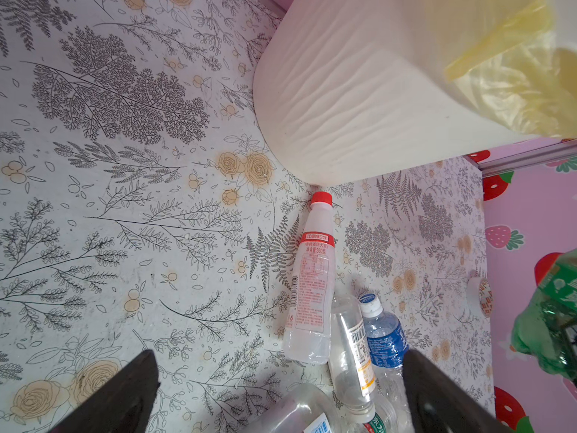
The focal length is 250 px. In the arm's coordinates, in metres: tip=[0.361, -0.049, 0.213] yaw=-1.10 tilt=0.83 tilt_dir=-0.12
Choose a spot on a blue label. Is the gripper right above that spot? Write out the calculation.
Blue label: at (388, 347)
Where the gripper would land: (176, 306)
Gap right in the image ≈ 0.274 m
Gap up in the image ≈ -0.065 m
Image right, in the arm's axes = (cos(yaw), sin(yaw)) = (cos(-1.10), sin(-1.10)) = (0.454, -0.891)
Image up, in the arm's axes = (-sin(yaw), cos(yaw)) = (0.891, 0.454)
Move = gap right × image right + gap up × image up = 0.274 × (0.454, -0.891) + (-0.065) × (0.891, 0.454) = (0.066, -0.274) m
New position = tip + move = (0.361, -0.049) + (0.066, -0.274) = (0.427, -0.323) m
Length of the move = √(0.066² + (-0.274)²) = 0.282 m
Lined up (within 0.02 m)? 0.282 ≥ 0.02, so no
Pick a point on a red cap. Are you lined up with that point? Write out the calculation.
Red cap: at (321, 196)
Where the gripper would land: (176, 306)
Gap right in the image ≈ 0.178 m
Gap up in the image ≈ 0.132 m
Image right, in the arm's axes = (cos(yaw), sin(yaw)) = (cos(-1.10), sin(-1.10)) = (0.454, -0.891)
Image up, in the arm's axes = (-sin(yaw), cos(yaw)) = (0.891, 0.454)
Move = gap right × image right + gap up × image up = 0.178 × (0.454, -0.891) + 0.132 × (0.891, 0.454) = (0.198, -0.099) m
New position = tip + move = (0.361, -0.049) + (0.198, -0.099) = (0.559, -0.148) m
Length of the move = √(0.198² + (-0.099)²) = 0.221 m
Lined up (within 0.02 m)? 0.221 ≥ 0.02, so no
